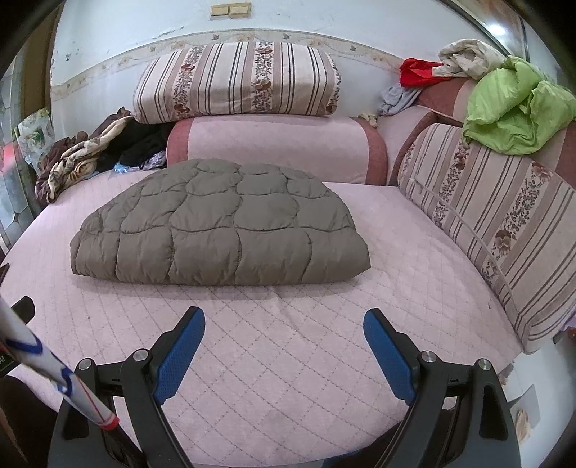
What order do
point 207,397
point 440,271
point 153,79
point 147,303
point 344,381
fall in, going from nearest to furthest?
point 207,397 < point 344,381 < point 147,303 < point 440,271 < point 153,79

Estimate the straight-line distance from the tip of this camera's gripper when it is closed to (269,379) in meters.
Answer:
0.15

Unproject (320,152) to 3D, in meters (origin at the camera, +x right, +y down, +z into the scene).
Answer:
(0.118, -0.320, 0.687)

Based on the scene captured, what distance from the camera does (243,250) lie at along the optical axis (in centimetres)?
29.4

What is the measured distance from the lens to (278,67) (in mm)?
573

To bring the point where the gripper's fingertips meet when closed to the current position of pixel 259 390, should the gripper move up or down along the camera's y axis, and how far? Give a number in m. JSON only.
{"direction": "down", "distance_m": 0.123}

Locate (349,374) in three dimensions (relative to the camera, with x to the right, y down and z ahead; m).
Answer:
(0.078, 0.155, 0.233)

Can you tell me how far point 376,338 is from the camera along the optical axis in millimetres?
95

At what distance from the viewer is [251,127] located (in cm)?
64.5

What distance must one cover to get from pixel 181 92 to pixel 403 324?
2.858 feet

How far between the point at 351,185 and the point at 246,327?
613 mm

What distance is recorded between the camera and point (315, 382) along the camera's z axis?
0.733 ft

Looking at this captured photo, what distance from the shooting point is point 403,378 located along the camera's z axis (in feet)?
0.21

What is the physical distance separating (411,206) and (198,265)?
0.68 m

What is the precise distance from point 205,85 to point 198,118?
125 millimetres

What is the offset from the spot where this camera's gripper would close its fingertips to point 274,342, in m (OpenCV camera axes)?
(-0.015, 0.083, 0.134)

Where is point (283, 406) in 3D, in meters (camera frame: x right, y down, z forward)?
(-0.002, 0.174, 0.198)

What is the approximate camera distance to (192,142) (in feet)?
2.05

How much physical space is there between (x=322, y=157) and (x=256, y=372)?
26.26 inches

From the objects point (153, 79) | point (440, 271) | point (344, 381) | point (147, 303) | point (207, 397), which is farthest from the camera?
point (153, 79)

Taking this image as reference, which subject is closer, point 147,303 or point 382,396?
point 382,396

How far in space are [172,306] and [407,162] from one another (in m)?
0.84

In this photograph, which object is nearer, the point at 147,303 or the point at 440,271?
the point at 147,303

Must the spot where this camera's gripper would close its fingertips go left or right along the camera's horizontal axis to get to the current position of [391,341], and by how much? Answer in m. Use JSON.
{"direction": "right", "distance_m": 0.044}

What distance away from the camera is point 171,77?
532 millimetres

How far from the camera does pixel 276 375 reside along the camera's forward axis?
0.748 feet

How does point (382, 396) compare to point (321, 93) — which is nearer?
point (382, 396)
